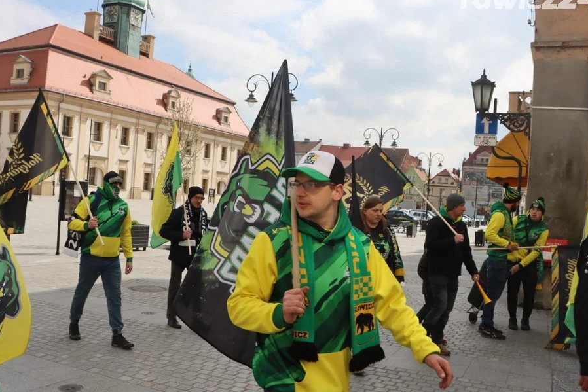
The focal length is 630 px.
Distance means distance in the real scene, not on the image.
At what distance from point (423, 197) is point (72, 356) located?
4079 mm

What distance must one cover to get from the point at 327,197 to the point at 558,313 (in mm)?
5922

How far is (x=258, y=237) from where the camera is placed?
9.32 ft

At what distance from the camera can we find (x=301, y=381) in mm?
2720

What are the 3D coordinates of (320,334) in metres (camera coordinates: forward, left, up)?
(2.77, -0.12, -0.61)

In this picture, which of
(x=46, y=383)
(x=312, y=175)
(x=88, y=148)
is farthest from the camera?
(x=88, y=148)

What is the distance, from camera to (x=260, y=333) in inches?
113

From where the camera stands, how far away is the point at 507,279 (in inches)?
351

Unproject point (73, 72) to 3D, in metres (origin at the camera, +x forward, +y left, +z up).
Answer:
(58.25, 20.18, 11.27)

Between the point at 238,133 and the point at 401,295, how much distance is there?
73.8m

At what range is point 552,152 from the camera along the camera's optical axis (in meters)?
10.6

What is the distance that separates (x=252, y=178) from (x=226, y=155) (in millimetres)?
70762

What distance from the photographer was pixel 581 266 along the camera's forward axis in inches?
134

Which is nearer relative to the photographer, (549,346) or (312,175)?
(312,175)

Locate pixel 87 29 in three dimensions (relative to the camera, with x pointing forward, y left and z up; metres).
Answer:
(66.99, 21.74, 17.49)

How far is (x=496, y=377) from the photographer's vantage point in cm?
641

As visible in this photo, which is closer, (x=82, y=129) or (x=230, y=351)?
(x=230, y=351)

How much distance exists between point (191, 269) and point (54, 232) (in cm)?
1851

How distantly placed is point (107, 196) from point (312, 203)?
15.9ft

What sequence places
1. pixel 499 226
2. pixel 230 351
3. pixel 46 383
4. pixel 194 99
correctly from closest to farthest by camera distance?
1. pixel 230 351
2. pixel 46 383
3. pixel 499 226
4. pixel 194 99

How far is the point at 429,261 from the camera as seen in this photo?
23.8 ft

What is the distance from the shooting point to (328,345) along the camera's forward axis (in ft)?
9.12

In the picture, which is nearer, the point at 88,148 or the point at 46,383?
the point at 46,383
